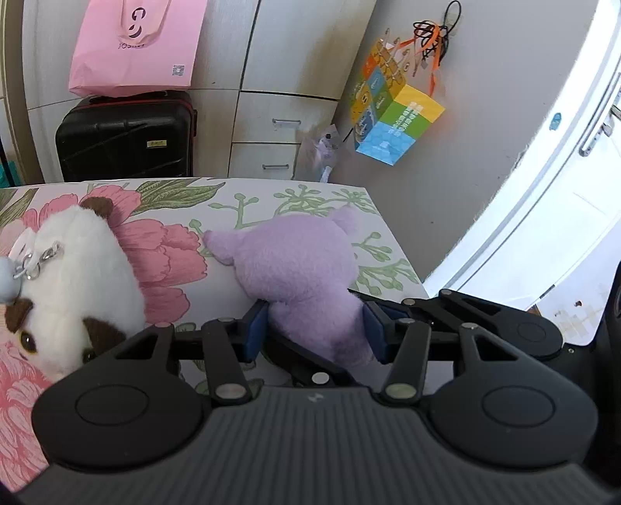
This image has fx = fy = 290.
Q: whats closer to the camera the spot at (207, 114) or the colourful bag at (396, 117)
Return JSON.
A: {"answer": "colourful bag at (396, 117)"}
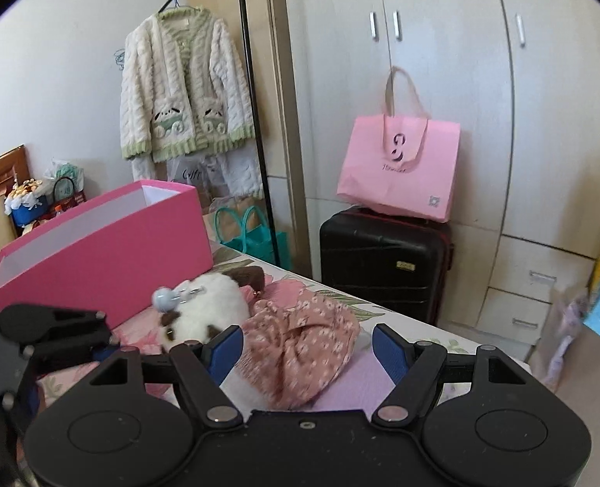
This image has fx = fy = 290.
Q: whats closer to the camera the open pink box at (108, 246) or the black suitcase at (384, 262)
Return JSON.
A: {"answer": "open pink box"}
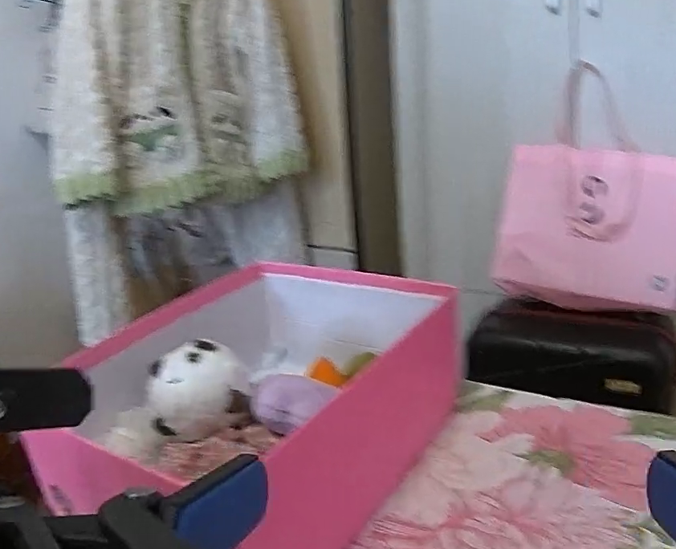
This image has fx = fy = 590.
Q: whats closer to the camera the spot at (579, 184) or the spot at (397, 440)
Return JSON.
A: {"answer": "spot at (397, 440)"}
